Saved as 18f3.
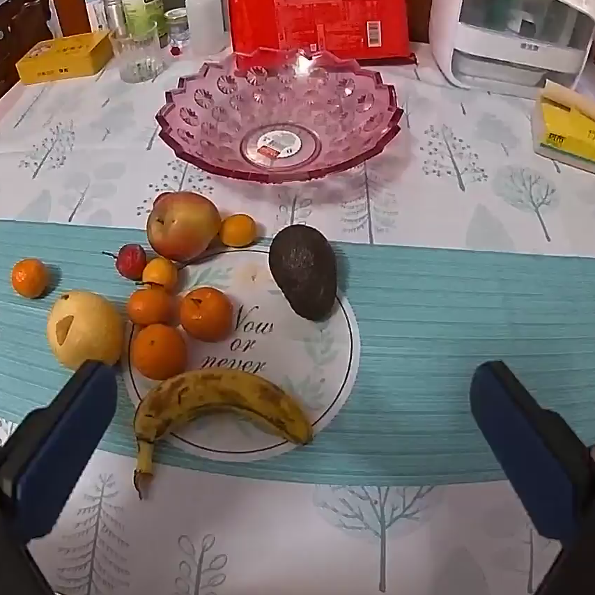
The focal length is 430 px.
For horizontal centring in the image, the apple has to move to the right.
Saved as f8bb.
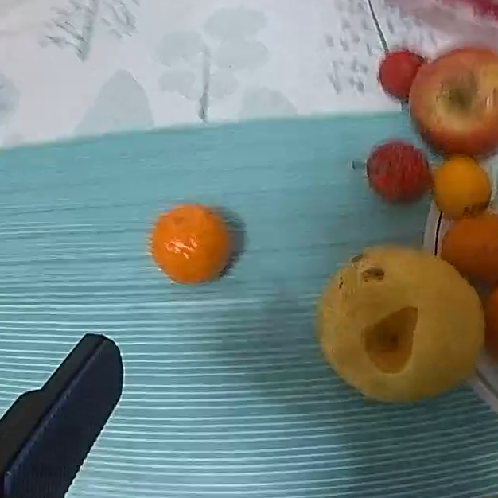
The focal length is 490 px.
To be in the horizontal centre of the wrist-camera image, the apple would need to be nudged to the left.
